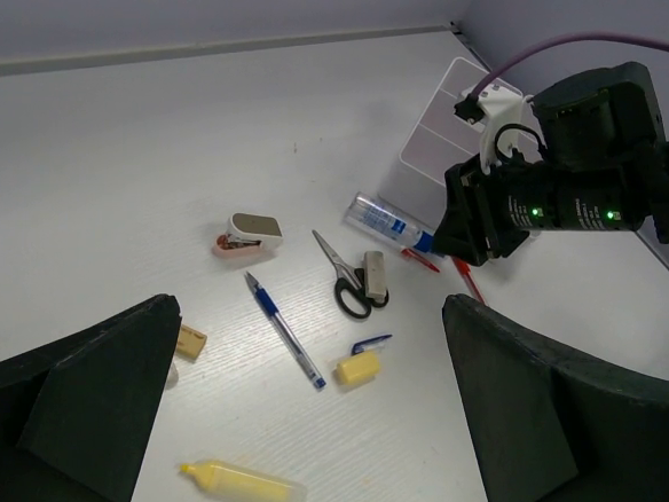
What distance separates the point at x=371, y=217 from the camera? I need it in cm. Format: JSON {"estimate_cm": 52.1}
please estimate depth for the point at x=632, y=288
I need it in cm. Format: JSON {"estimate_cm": 62.7}
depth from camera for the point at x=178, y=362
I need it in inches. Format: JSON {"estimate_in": 15.3}
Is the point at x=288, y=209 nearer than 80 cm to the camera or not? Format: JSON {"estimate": true}
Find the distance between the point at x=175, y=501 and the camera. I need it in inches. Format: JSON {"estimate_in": 13.2}
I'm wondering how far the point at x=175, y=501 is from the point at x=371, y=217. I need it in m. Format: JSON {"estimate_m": 0.338}
